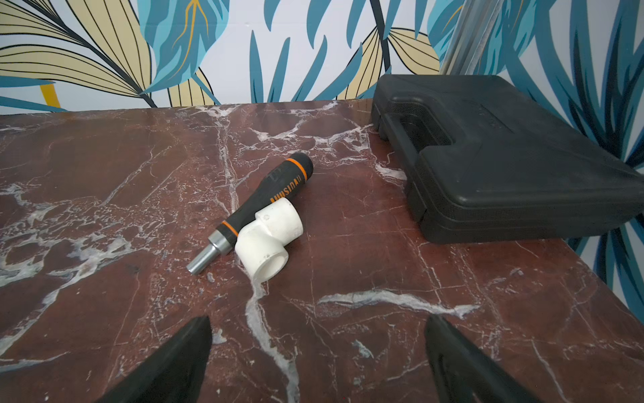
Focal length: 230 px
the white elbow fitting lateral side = left
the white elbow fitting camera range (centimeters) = 19.2
